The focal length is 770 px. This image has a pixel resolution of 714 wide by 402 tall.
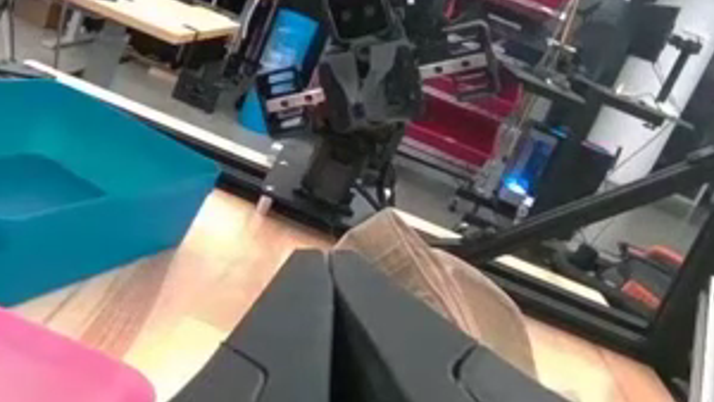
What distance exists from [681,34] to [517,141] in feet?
3.562

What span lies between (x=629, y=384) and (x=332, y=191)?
0.328 metres

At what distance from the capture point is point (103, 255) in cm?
49.9

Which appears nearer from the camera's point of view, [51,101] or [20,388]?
[20,388]

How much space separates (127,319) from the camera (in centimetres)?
47.7

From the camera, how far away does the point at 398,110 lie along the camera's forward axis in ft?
1.942

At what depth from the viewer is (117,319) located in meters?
0.472

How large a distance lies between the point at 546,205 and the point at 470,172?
0.666 metres

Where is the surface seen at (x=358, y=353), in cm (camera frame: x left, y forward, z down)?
(0.0, 8.4, 1.6)

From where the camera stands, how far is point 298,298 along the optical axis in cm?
8.8

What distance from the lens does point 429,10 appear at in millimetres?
646

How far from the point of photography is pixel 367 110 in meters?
0.577

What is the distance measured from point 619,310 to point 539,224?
0.168 meters

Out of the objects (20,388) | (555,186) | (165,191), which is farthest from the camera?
(555,186)

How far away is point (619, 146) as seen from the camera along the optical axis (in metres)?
4.590

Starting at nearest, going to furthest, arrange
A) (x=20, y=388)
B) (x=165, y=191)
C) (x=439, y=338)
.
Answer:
(x=439, y=338) < (x=20, y=388) < (x=165, y=191)

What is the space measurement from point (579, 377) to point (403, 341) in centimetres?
67.8

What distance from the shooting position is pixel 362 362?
82 mm

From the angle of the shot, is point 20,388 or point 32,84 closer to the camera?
point 20,388

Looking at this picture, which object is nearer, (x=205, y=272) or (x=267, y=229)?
(x=205, y=272)

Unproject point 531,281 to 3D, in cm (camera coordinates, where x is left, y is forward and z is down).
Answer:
(-18.2, 85.7, 8.5)

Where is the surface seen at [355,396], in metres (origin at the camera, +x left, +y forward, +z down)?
(0.000, 0.085, 0.021)

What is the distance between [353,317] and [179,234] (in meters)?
0.530
